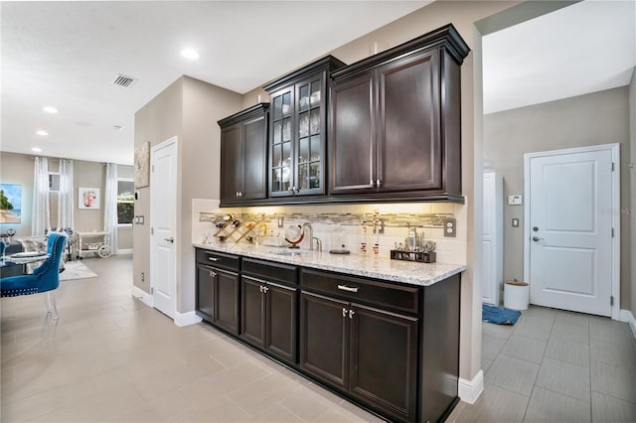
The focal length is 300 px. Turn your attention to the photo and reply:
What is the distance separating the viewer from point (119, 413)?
6.38 ft

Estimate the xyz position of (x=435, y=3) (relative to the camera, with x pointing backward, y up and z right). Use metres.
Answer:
(-2.33, 1.60, 0.91)

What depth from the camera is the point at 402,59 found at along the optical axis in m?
2.16

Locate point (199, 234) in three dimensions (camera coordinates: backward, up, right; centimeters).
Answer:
(-371, -29, -145)

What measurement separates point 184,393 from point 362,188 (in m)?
1.99

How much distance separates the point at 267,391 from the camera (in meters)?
2.20

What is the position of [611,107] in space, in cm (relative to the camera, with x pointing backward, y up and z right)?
(-381, 131, 370)

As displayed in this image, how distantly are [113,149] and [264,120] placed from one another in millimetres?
6285

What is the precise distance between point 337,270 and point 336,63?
1.82m

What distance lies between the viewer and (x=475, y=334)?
2182mm

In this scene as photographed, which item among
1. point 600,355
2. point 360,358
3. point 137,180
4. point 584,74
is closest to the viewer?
point 360,358

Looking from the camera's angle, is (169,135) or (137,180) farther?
(137,180)

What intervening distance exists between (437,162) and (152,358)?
2.88 m

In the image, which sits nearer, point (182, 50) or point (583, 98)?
point (182, 50)

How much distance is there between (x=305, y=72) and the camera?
9.11ft

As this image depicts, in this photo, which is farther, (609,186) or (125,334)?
(609,186)

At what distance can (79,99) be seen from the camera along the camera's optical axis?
4.32 metres

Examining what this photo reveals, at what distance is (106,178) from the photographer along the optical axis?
9250mm

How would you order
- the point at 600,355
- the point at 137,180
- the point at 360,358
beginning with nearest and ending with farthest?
1. the point at 360,358
2. the point at 600,355
3. the point at 137,180

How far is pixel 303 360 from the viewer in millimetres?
2316

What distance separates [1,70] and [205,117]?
7.41 feet

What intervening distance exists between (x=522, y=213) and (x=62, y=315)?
6393mm

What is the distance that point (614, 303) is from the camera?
3725mm
